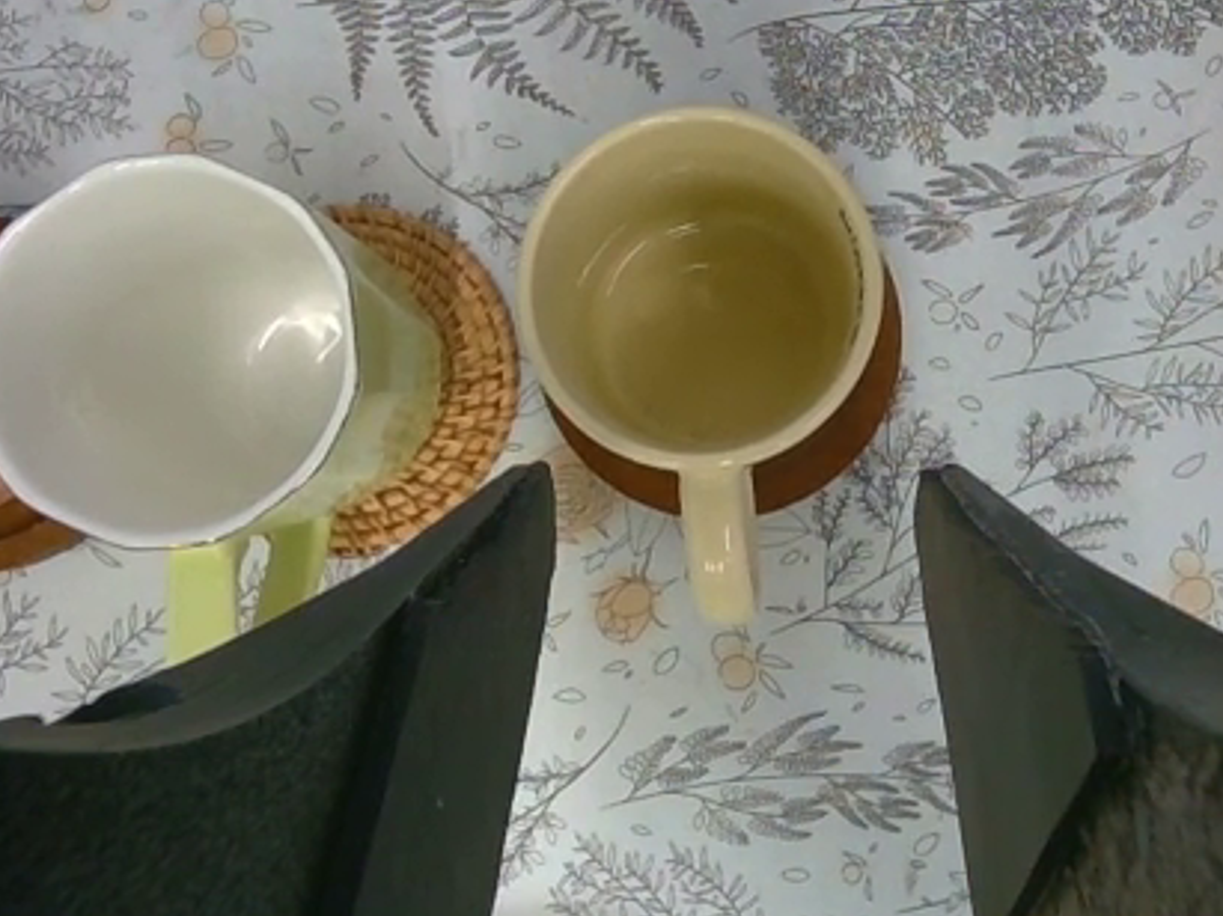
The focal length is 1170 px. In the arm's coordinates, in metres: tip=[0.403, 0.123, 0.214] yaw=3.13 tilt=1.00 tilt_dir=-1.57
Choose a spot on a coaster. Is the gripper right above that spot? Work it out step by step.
Coaster: pixel (447, 278)
Going straight down, the gripper lands at: (751, 497)
Offset right in the picture ~ -0.095 m
Offset up in the picture ~ 0.067 m
Picture right, in the arm's axes = (cos(yaw), sin(yaw)) = (cos(3.13), sin(3.13)) = (-1.000, 0.012)
Picture up, in the arm's axes = (-sin(yaw), cos(yaw)) = (-0.012, -1.000)
Move = offset right * picture right + offset up * picture up = -0.095 * (-1.000, 0.012) + 0.067 * (-0.012, -1.000) = (0.094, -0.068) m
New position = tip + move = (0.403, 0.123) + (0.094, -0.068) = (0.497, 0.055) m
Distance to move = sqrt(0.094**2 + (-0.068)**2) = 0.116 m
Lined up (within 0.02 m)? 0.116 >= 0.02, so no
